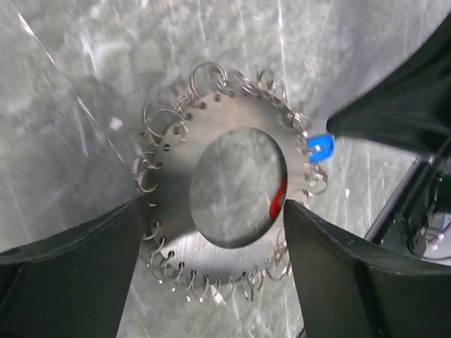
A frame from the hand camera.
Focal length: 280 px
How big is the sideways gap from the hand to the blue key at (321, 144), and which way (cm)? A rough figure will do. right: 9 cm
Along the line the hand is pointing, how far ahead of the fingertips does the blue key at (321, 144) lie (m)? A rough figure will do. 0.10 m
